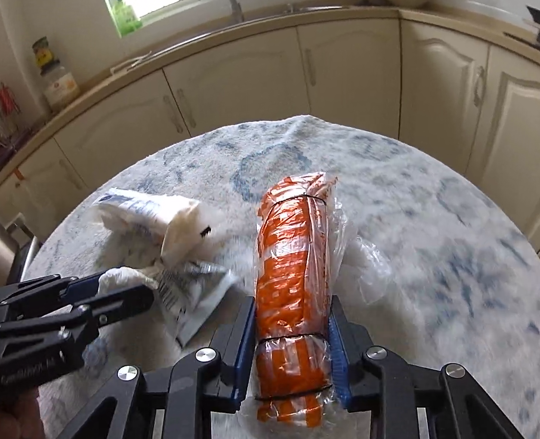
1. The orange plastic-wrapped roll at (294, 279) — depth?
About 4.1 inches
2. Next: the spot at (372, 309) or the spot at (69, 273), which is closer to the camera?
The spot at (372, 309)
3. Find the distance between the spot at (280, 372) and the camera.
About 3.3 inches
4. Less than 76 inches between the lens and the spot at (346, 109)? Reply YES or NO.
YES
